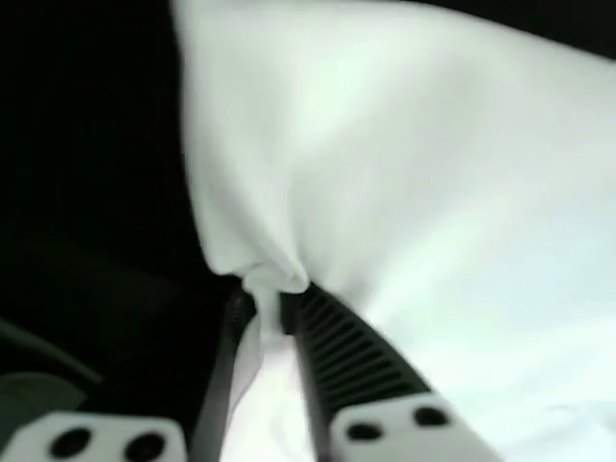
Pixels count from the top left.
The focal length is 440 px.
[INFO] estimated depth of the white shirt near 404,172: 139 millimeters
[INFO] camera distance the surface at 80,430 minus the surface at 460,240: -75 millimeters
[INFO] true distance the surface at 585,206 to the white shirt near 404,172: 65 millimeters
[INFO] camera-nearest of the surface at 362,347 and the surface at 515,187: The surface at 362,347
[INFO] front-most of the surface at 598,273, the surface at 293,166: The surface at 293,166
